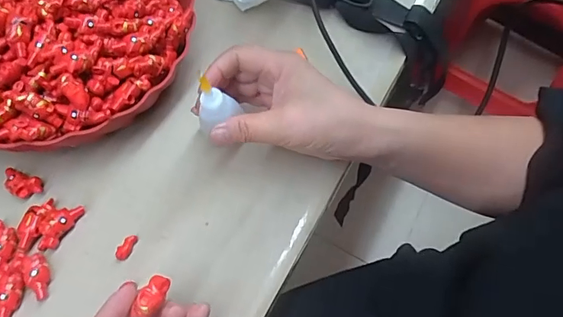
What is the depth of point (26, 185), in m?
0.335
